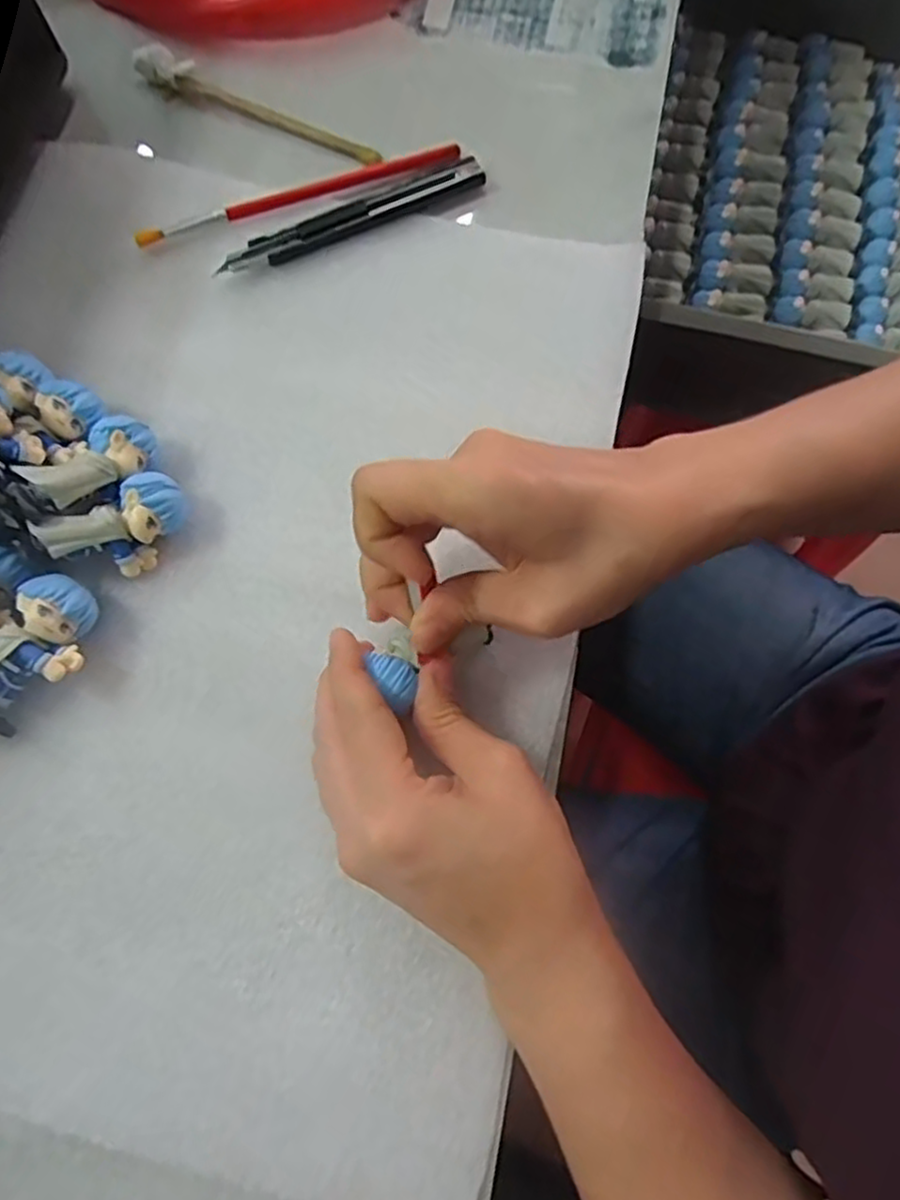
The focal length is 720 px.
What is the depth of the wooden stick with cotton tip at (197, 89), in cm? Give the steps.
Edge pixels: (133, 52), (364, 165)
True size across the line of sight ~ 13.2 cm
Apparent size = sqrt((364 - 133)**2 + (165 - 52)**2) = 257 px
Depth = focal length * true size / apparent size = 720 * 13.2 / 257 = 37.0 cm
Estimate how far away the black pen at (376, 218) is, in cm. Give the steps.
Edge pixels: (267, 258), (484, 170)
True size across the line of sight ~ 11.4 cm
Apparent size = sqrt((484 - 267)**2 + (258 - 170)**2) = 234 px
Depth = focal length * true size / apparent size = 720 * 11.4 / 234 = 35.1 cm
